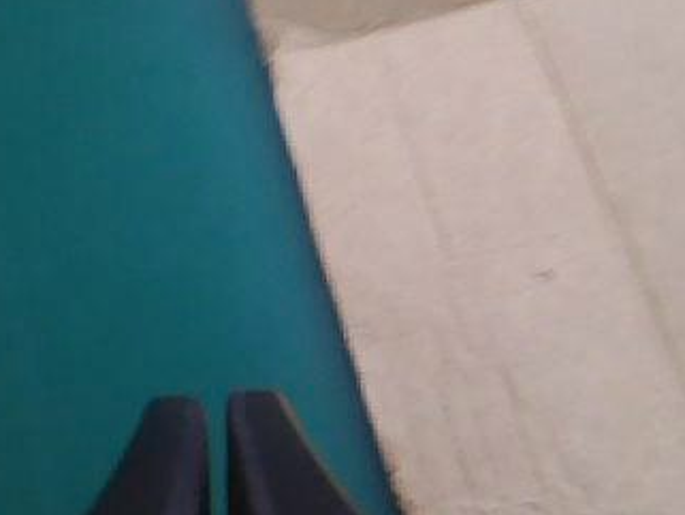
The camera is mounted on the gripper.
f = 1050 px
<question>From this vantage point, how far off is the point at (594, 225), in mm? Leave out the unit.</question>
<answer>367</answer>
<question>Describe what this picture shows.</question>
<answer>A pale, creased sheet that looks like cardboard or paper lies against a teal background, with two dark gripper fingers at the bottom edge.</answer>
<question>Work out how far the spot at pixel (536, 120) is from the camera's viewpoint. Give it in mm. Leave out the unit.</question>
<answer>376</answer>
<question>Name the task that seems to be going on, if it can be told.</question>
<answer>Unclear; perhaps approaching a pale, flat item</answer>
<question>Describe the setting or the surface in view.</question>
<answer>There is a plain teal surface, with no other surroundings visible.</answer>
